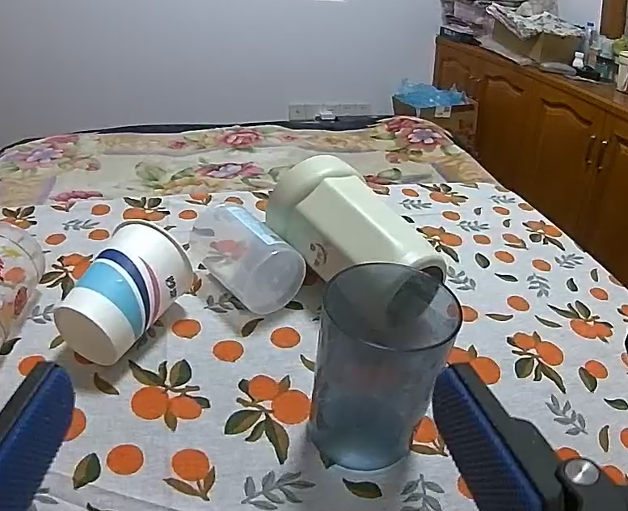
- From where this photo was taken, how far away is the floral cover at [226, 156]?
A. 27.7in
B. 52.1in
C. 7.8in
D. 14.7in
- B
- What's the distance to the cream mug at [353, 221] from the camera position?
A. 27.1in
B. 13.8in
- B
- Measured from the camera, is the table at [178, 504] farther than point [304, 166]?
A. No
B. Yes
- A
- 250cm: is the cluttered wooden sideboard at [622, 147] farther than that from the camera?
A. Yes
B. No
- B
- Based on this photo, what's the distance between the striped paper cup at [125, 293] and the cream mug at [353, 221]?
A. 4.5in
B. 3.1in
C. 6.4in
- C
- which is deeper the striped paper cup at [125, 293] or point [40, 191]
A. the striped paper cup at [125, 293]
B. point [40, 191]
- B
